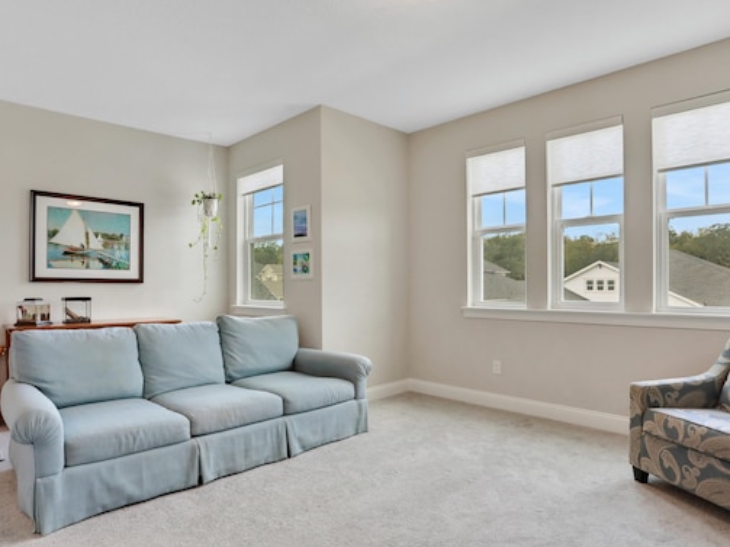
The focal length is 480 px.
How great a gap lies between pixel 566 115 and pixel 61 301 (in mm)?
4581

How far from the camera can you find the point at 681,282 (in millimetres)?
3468

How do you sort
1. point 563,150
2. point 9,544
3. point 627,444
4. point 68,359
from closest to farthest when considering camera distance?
1. point 9,544
2. point 68,359
3. point 627,444
4. point 563,150

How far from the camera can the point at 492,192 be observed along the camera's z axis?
4427 mm

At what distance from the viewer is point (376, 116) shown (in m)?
4.55

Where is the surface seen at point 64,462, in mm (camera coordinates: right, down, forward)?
(-1405, 882, 2144)

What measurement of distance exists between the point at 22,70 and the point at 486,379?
4.43 m

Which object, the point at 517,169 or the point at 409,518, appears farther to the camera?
the point at 517,169

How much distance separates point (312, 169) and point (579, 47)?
221 cm

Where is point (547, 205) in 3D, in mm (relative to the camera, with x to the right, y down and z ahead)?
(1490, -557, 4038)

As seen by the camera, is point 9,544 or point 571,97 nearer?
point 9,544

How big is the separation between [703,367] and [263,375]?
3.03 m

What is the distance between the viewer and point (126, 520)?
2210mm

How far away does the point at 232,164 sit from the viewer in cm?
533

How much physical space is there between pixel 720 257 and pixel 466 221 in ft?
6.24

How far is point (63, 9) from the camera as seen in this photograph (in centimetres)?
262

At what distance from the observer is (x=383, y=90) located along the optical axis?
3933 millimetres

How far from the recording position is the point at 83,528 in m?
2.11

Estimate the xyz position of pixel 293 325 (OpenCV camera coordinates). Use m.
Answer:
(-0.61, 0.45, 4.07)

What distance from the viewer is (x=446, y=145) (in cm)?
474

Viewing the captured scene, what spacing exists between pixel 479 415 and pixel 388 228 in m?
1.96

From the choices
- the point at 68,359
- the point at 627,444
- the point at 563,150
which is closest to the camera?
the point at 68,359

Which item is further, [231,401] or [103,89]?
[103,89]
